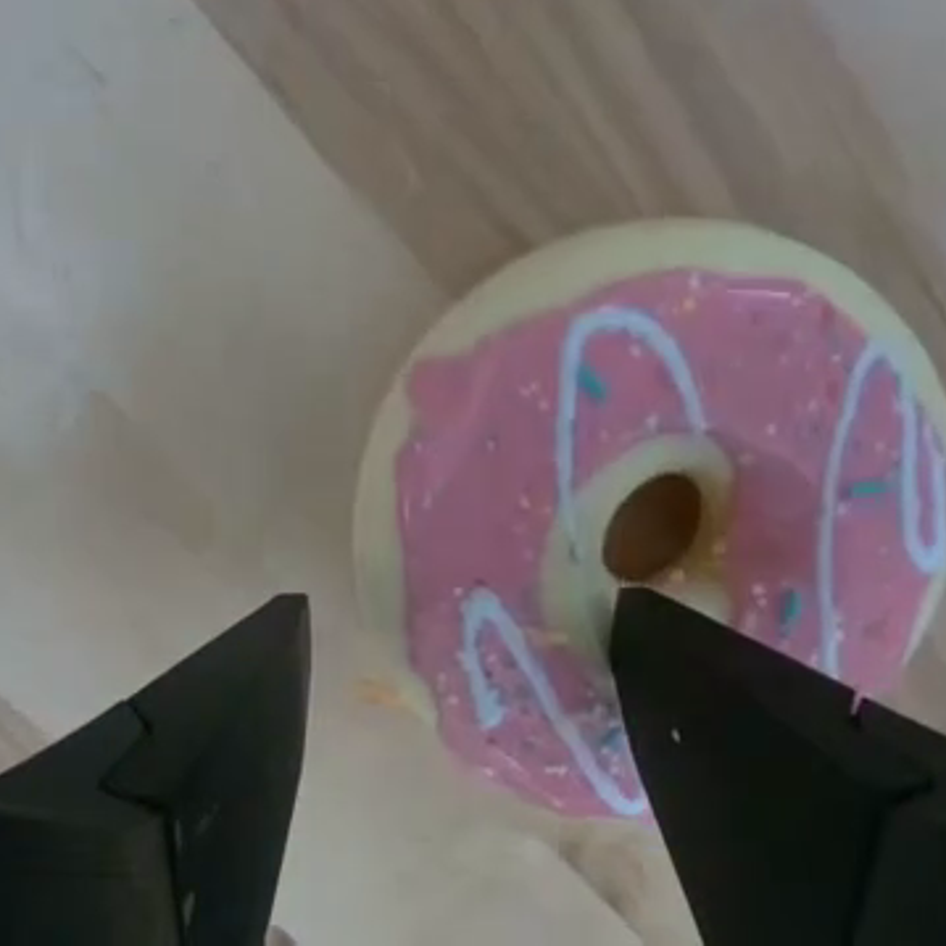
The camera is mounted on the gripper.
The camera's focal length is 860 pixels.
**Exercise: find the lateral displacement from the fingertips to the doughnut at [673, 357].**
Right: 24 millimeters.

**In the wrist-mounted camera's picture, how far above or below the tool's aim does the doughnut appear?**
Up: 34 millimeters.

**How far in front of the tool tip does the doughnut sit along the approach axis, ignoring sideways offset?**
6 millimeters.

